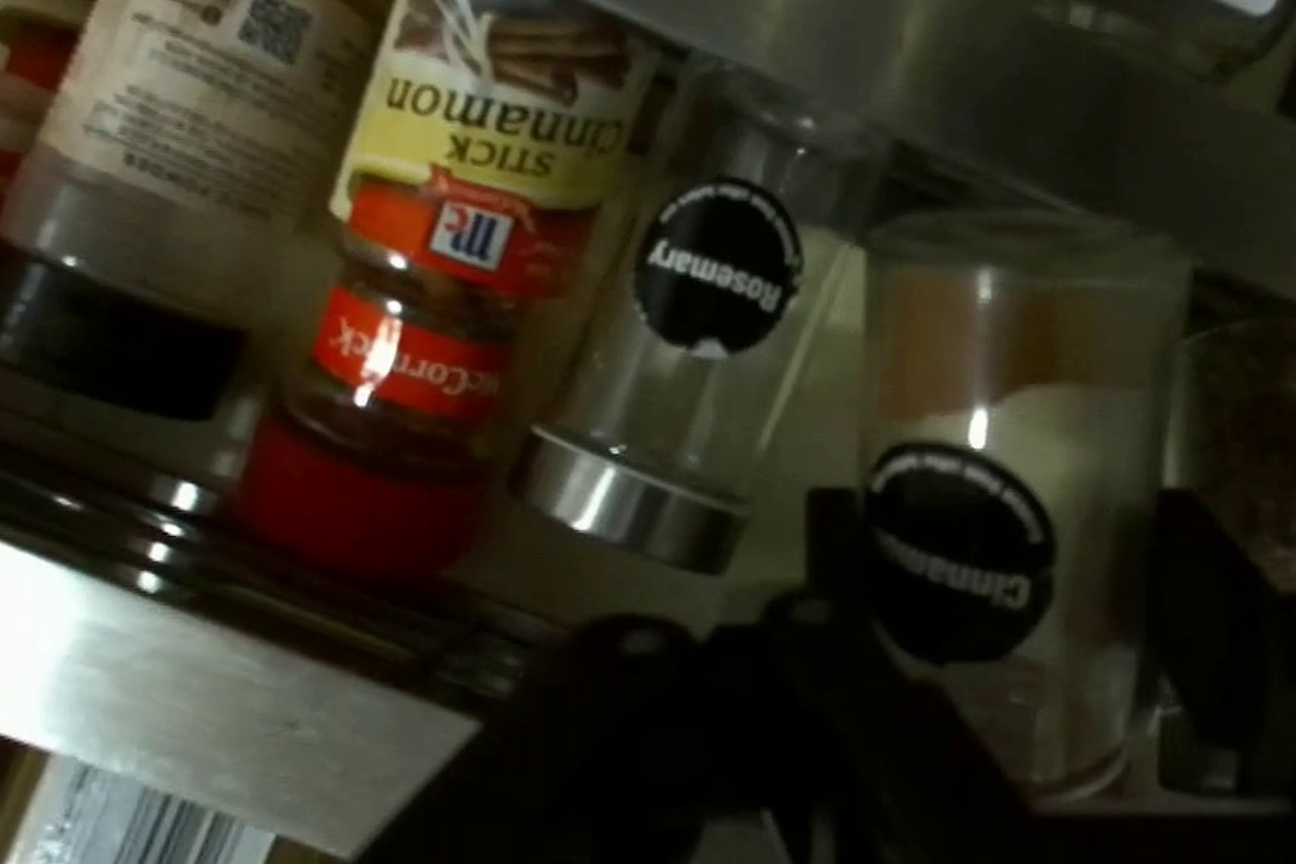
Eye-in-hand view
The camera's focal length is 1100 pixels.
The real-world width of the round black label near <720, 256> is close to 2.8 centimeters.
